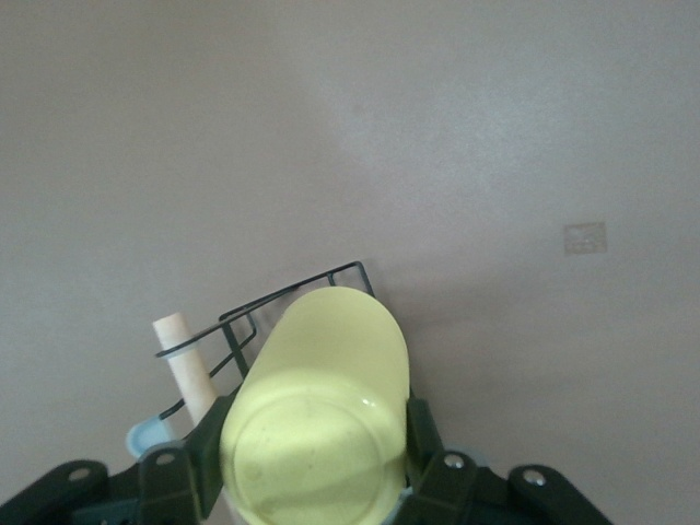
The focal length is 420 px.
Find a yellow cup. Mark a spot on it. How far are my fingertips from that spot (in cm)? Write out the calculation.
Where the fingertips would meet: pixel (324, 418), depth ≈ 16.4 cm
Yellow cup: pixel (314, 432), depth ≈ 12.4 cm
Ahead = object depth - fingertip depth = 12.4 - 16.4 = -4.0 cm
Right of the fingertips ≈ 0.0 cm
Down from the fingertips ≈ -1.0 cm
Distance = √(ahead² + right² + down²) = √((-4.0)² + 0.0² + (-1.0)²) = 4.1 cm
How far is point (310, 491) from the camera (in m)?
0.127
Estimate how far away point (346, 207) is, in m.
0.343
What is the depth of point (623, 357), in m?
0.319
